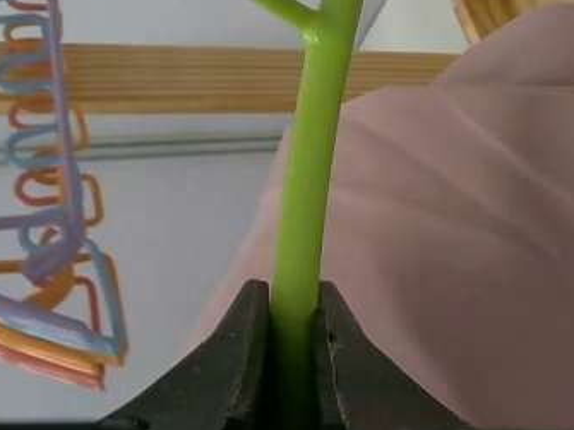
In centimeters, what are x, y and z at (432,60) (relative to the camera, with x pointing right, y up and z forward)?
(10.9, 11.5, 49.5)

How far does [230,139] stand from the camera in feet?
3.76

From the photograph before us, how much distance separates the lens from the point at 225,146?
3.759ft

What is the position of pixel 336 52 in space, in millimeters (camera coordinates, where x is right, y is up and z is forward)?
(10, 32, 129)

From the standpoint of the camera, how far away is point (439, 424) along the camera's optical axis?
0.243ft

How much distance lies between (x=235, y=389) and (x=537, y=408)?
8.8 centimetres

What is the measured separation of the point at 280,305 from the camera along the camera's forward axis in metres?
0.12

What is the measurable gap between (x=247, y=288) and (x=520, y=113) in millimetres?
86

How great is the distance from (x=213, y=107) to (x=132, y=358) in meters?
0.65

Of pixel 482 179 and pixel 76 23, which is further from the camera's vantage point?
pixel 76 23

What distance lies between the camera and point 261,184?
3.792 ft

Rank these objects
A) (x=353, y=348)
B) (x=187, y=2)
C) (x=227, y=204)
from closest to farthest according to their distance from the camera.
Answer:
(x=353, y=348)
(x=187, y=2)
(x=227, y=204)

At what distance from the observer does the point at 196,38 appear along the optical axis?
87.3cm

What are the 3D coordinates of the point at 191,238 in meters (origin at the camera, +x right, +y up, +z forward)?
(-0.154, -0.038, 1.089)

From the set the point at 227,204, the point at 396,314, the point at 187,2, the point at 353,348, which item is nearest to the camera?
the point at 353,348

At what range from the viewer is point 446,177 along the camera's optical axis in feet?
0.55

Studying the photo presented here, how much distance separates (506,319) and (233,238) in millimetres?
964

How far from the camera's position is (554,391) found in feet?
0.49

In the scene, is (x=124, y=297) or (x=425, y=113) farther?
(x=124, y=297)

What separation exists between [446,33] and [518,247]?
0.57 meters

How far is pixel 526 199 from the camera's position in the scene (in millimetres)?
162
